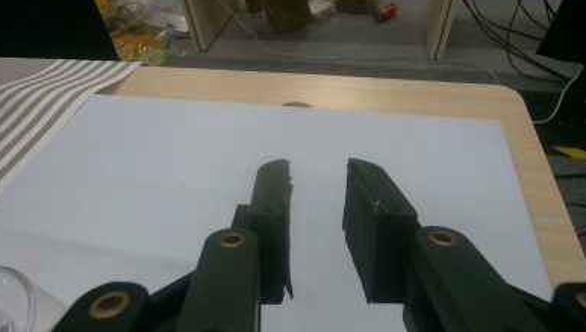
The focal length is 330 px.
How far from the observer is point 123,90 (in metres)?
0.44

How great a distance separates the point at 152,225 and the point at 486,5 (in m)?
2.27

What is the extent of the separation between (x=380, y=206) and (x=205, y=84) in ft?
1.32

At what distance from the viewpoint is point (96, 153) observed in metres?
0.33

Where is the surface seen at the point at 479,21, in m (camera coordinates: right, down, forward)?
(0.992, -0.768, 1.754)

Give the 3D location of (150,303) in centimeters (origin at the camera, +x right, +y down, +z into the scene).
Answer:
(-2.6, 2.5, 6.0)

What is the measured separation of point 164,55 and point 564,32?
5.687ft

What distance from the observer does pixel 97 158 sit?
327 millimetres

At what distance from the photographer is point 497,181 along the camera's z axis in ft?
0.90

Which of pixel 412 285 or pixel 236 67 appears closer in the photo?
pixel 412 285

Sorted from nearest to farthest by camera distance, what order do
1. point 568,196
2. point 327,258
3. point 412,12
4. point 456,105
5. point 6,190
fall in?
point 327,258 → point 6,190 → point 456,105 → point 568,196 → point 412,12

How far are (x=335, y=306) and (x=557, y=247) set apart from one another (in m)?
0.18

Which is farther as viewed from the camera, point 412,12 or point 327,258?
point 412,12

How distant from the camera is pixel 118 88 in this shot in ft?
1.45

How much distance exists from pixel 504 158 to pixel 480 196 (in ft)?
0.17

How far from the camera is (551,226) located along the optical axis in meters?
0.26

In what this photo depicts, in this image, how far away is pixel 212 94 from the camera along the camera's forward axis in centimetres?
41.8

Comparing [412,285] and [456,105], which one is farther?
[456,105]

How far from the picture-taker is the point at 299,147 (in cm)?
31.5

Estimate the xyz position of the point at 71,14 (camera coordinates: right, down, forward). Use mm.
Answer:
(-872, -598, 1270)

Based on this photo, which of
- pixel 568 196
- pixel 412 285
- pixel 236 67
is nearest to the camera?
pixel 412 285

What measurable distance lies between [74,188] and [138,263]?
11.4 cm

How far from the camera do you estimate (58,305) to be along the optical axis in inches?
6.51
